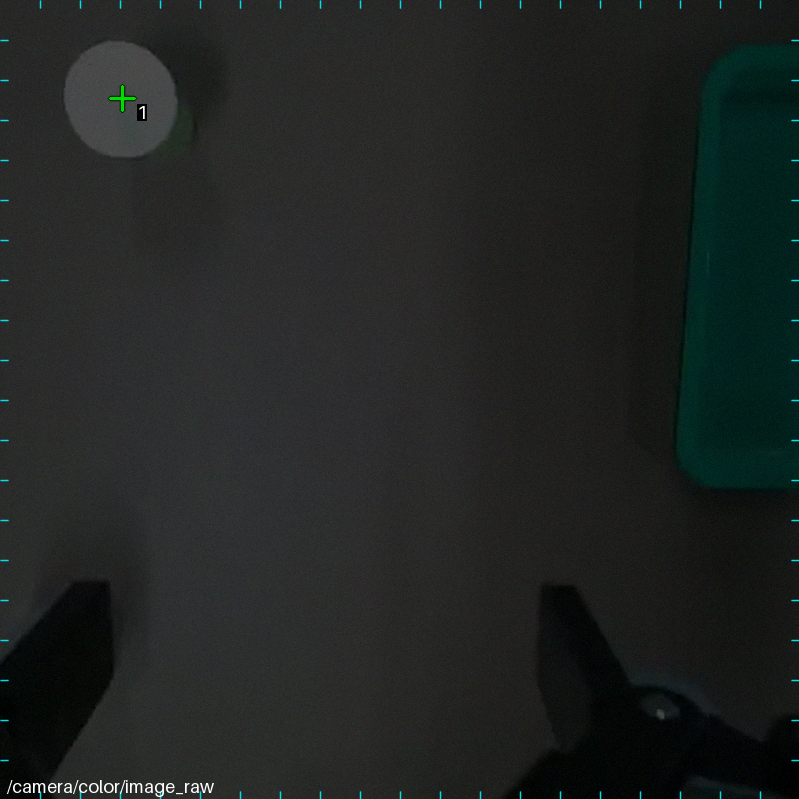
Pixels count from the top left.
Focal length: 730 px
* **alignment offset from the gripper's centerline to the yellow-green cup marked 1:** left by 161 mm / up by 182 mm
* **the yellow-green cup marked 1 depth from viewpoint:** 481 mm
